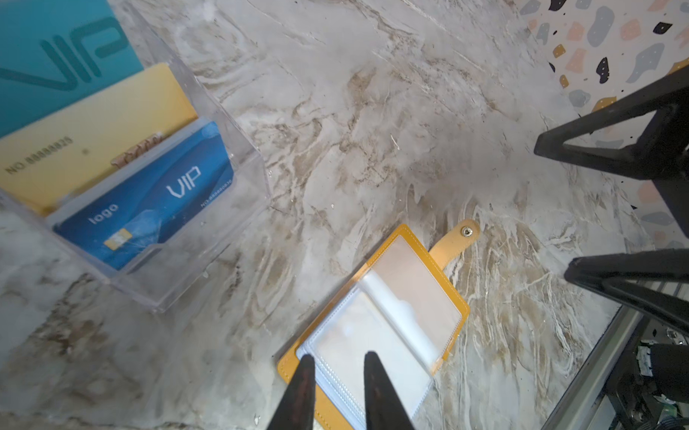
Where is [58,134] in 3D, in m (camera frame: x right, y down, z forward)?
(-0.128, -0.034, 0.112)

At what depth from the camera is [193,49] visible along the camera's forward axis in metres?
0.218

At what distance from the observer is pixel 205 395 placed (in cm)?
14.8

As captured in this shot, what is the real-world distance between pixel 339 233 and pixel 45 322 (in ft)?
0.605

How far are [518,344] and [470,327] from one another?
0.068m

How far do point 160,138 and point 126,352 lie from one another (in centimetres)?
11.6

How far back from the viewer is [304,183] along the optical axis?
22.1 centimetres

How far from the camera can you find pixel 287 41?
265 mm

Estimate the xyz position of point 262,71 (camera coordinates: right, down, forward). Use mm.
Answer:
(-77, -125, 240)

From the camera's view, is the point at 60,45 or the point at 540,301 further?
the point at 540,301

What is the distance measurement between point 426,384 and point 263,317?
136 mm

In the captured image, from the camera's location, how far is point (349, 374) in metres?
0.175

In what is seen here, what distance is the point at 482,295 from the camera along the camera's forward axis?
267mm

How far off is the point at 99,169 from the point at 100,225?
2.8 cm

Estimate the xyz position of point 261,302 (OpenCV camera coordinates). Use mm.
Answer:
(-60, 59, 177)

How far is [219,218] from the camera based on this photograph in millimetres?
182

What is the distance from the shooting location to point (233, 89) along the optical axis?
221 mm

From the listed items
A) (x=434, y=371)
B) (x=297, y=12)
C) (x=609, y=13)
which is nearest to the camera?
(x=434, y=371)

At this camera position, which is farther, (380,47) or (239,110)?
(380,47)

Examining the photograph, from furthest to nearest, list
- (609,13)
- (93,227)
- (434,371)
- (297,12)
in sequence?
(609,13), (297,12), (434,371), (93,227)

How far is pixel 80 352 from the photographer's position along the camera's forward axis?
13.2cm

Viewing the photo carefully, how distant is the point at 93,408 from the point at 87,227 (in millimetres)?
93
